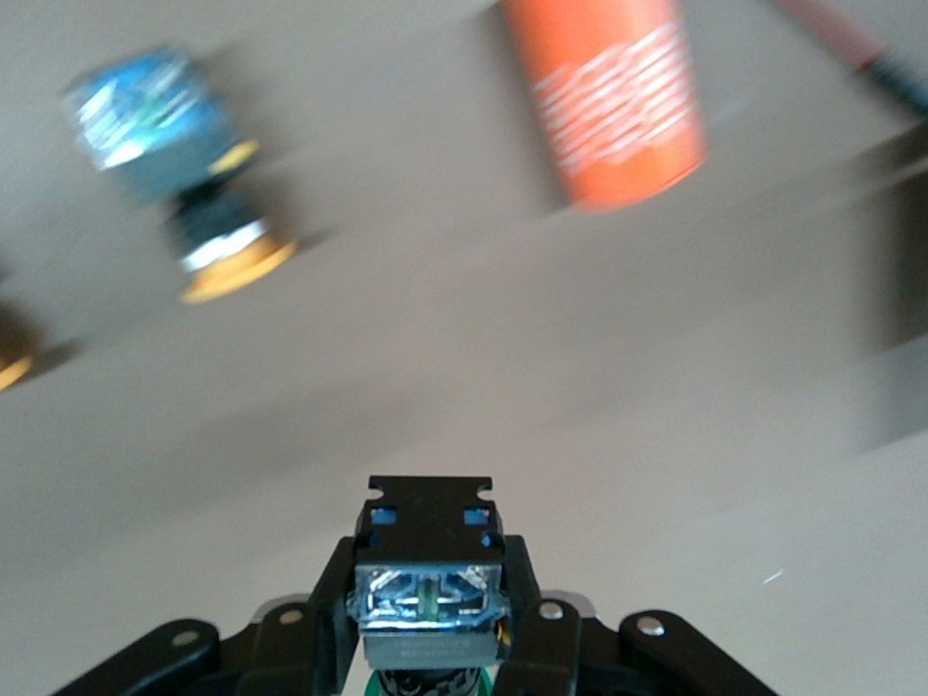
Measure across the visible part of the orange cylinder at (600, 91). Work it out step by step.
Actual span ≈ 6.4 cm
Edges: (539, 111), (690, 62)
Span in pixels = sqrt((690 - 539)^2 + (111 - 62)^2) = 159 px
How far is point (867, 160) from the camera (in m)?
0.256
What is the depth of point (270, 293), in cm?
24.0
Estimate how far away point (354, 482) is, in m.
0.290
